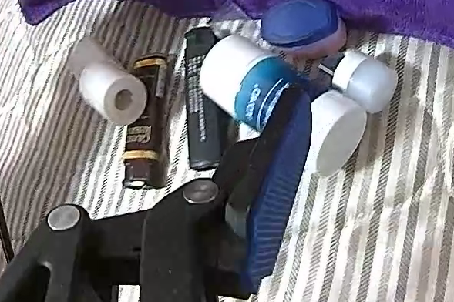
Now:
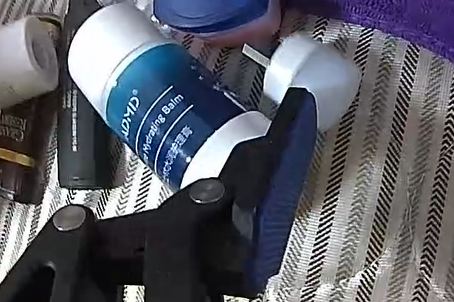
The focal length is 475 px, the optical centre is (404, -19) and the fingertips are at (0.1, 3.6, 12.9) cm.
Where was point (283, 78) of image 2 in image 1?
[342, 81]
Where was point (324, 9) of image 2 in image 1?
[375, 26]
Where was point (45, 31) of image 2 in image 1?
[154, 65]
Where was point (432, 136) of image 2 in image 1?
[452, 103]
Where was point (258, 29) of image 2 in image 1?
[330, 44]
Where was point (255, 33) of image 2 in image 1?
[328, 47]
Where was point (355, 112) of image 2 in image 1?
[399, 95]
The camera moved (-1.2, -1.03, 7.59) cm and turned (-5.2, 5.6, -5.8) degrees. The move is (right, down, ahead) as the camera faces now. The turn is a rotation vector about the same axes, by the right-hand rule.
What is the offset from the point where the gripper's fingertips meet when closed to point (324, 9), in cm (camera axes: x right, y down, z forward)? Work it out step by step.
Same point in image 1: (375, 26)
Lens distortion: small
Without the rotation = (375, 26) rotated by (5.2, -5.6, 5.8) degrees = (326, -22)
Shift in y = -22 - 9 = -31 px
Pixels from centre = -22 - (-19) = -3 px
Depth = (focal length * move down - pixels from centre * move ahead) / shift = (475 * (-1.03) - (-3) * 7.59) / (-31) = (-489.25 - (-22.77)) / (-31) = -466.48 / (-31) = 15.0 cm
Right of the camera = (x - centre x) * depth / focal length = (324 - 404) * 15.0 / 475 = -2.5 cm
Down from the camera = (y - centre y) * depth / focal length = (9 - (-19)) * 15.0 / 475 = 0.9 cm
Offset = (right, down, depth) - fingertips = (-2.5, 0.9, 15.0) - (0.1, 3.6, 12.9) = (-2.6, -2.7, 2.1) cm
Between the fingers? no
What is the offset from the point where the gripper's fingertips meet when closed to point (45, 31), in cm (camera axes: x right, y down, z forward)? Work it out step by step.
Same point in image 1: (154, 65)
Lens distortion: too large to triangulate
Estimated depth: about 14.5 cm
Right of the camera: about -13.9 cm
Down from the camera: about 2.0 cm
Offset = (right, down, depth) - fingertips = (-13.9, 2.0, 14.5) - (0.1, 3.6, 12.9) = (-14.0, -1.6, 1.6) cm
Between the fingers? no
